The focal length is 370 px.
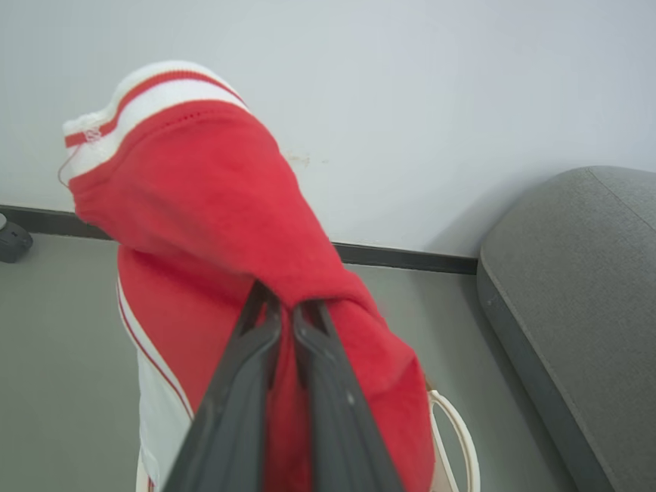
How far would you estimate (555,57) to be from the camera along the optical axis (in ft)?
1.677

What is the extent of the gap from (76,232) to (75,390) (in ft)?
0.914

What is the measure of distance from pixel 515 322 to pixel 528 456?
200 mm

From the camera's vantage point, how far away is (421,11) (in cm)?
44.7

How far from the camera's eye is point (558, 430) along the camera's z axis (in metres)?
0.525

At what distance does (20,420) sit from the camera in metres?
0.362

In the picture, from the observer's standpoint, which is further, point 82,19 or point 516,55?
point 516,55

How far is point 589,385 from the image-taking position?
1.584 ft

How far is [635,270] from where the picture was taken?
465 mm

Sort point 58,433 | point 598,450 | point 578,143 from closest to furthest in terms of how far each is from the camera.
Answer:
1. point 58,433
2. point 598,450
3. point 578,143

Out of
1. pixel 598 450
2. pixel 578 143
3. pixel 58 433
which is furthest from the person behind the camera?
pixel 578 143

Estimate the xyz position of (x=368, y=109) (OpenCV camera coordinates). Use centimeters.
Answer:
(5.5, -18.7, 52.0)

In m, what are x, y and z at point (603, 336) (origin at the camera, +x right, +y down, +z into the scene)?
(0.344, 0.114, 0.478)

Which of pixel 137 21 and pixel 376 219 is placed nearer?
pixel 137 21

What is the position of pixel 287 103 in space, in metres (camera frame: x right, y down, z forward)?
(-0.054, -0.190, 0.494)

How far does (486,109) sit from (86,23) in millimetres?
524

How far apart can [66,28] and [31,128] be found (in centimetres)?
14.8

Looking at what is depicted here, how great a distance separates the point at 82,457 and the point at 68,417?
53 millimetres

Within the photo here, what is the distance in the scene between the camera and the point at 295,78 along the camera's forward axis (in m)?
0.474

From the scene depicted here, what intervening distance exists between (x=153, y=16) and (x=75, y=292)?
0.392 metres

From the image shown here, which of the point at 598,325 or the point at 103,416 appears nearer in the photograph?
the point at 103,416

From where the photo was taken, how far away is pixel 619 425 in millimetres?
442

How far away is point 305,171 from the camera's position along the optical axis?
0.571 metres
